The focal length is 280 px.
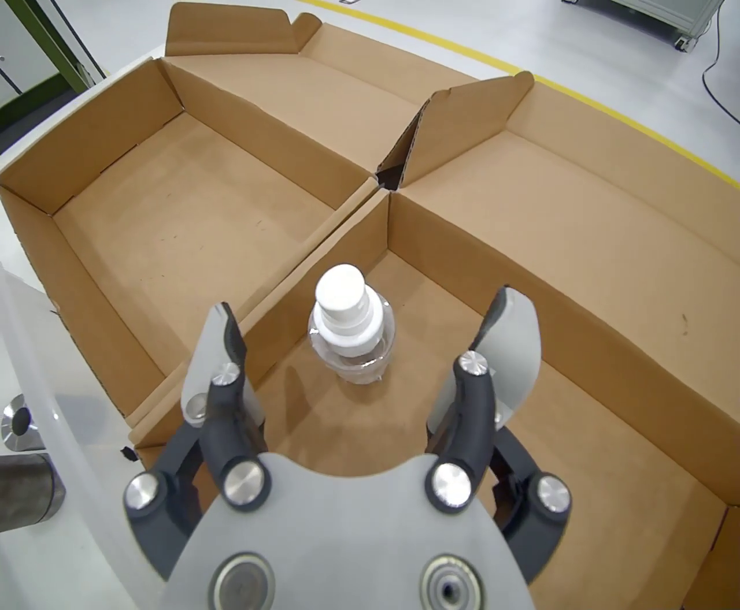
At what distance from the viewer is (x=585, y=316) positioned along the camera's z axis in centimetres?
14.6

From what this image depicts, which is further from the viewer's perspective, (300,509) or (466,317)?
(466,317)

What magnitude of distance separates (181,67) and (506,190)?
33.5 centimetres

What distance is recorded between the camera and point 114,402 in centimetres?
14.6

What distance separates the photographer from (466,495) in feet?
0.17

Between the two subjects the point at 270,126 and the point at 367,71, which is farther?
the point at 367,71

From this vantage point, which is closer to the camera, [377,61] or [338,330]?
[338,330]

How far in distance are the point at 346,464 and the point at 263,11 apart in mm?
510

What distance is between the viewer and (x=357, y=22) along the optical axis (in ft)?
5.16

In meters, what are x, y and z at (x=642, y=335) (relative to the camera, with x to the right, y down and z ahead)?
(0.154, 0.023, 0.138)

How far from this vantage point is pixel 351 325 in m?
0.09

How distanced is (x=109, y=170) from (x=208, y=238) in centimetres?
18.0

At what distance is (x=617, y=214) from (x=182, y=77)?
17.34 inches

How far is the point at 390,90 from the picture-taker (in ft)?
1.12

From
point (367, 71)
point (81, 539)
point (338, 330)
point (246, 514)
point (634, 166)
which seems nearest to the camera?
point (246, 514)

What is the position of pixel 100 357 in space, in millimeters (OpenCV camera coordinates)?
(-164, 41, 169)

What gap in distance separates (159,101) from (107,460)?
0.37 metres

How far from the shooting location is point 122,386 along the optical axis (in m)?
0.16

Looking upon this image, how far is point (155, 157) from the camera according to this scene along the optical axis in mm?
310

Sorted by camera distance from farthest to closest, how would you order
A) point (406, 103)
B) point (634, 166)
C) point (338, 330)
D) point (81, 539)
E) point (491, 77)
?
point (491, 77) → point (406, 103) → point (634, 166) → point (81, 539) → point (338, 330)

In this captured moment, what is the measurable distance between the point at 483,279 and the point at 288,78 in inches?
11.76

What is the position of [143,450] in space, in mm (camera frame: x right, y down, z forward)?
(-113, 83, 139)

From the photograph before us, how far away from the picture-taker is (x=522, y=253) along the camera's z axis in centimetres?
16.1
